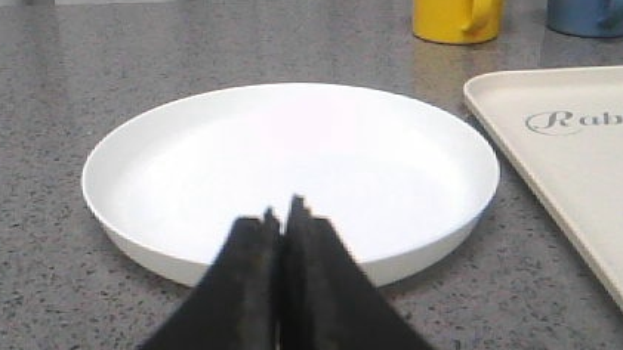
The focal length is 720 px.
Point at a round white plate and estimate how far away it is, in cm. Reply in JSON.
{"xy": [292, 170], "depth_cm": 35.9}
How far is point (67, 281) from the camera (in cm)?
27.8
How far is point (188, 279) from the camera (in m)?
0.260
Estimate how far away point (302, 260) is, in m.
0.103
